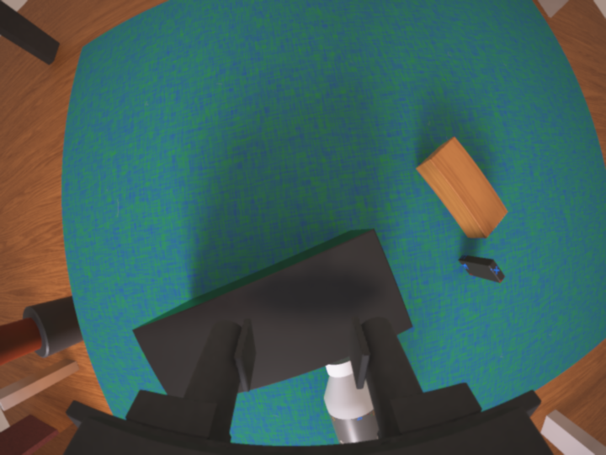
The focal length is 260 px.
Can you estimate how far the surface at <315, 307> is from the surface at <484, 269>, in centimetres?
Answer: 16.4 cm
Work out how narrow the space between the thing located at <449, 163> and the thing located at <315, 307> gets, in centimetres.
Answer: 9.2 cm
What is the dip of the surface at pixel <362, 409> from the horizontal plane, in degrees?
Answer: 15°
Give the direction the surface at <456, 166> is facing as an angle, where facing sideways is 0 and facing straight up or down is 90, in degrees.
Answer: 90°
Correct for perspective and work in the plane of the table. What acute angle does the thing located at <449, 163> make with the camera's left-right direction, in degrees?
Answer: 49°
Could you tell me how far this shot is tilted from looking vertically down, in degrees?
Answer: 3°
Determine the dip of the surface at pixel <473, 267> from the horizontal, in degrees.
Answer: 90°
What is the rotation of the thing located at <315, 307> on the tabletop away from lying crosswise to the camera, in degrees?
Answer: 24°
